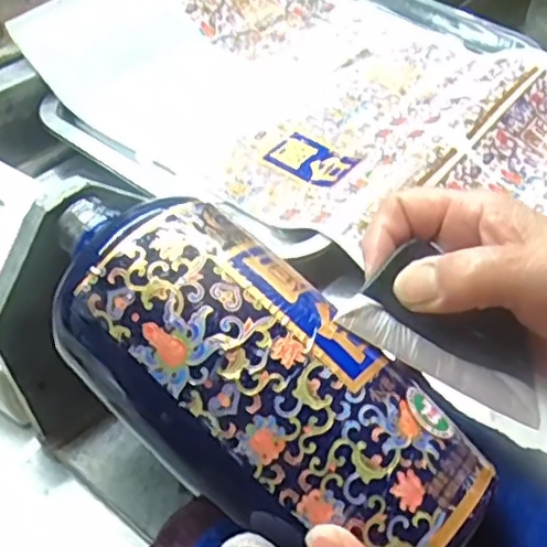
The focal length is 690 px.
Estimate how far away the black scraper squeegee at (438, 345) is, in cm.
26.9
